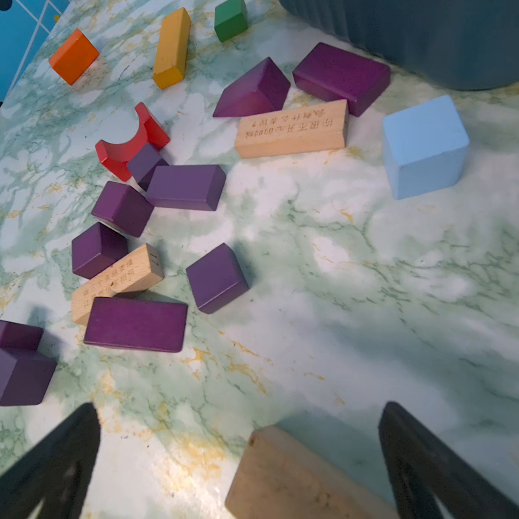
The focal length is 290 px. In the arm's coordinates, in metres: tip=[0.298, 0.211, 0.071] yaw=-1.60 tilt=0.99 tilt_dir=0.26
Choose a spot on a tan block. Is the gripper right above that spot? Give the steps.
Tan block: pixel (289, 477)
Spot straight below the gripper: (280, 416)
Error right in the picture ~ 0.010 m
Error up in the picture ~ -0.019 m
Picture right, in the arm's axes = (cos(yaw), sin(yaw)) = (cos(-1.60), sin(-1.60)) = (-0.029, -1.000)
Picture up, in the arm's axes = (-sin(yaw), cos(yaw)) = (1.000, -0.029)
Move = error right * picture right + error up * picture up = 0.010 * (-0.029, -1.000) + (-0.019) * (1.000, -0.029) = (-0.019, -0.009) m
Goal = tip + move = (0.298, 0.211) + (-0.019, -0.009) = (0.279, 0.202) m
Distance to move = sqrt((-0.019)**2 + (-0.009)**2) = 0.021 m
Lined up (within 0.02 m)? 0.021 >= 0.02, so no
